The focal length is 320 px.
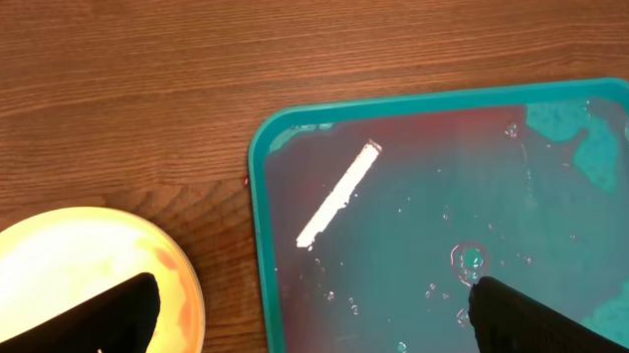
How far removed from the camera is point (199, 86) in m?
0.306

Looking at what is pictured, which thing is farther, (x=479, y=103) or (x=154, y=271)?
(x=479, y=103)

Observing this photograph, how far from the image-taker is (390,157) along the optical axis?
0.309 m

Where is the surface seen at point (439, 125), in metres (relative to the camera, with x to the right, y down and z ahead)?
(0.123, -0.050, 0.318)

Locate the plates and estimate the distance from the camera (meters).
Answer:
[86,265], 0.266 meters

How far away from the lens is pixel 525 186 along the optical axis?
12.46 inches

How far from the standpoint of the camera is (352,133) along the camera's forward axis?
1.015 feet

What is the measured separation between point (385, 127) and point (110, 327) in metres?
0.278

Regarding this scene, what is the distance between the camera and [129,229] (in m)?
0.266

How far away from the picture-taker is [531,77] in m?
0.338

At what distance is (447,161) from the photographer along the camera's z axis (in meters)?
0.313

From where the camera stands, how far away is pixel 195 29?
0.314m

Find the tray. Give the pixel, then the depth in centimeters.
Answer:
(257, 167), 28.7 centimeters

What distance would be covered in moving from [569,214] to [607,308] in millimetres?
94

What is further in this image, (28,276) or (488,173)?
(488,173)

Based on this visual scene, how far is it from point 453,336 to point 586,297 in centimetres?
13.9

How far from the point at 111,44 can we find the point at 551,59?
1.477 feet

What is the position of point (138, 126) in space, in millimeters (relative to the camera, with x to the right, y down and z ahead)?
(-161, -46, 296)
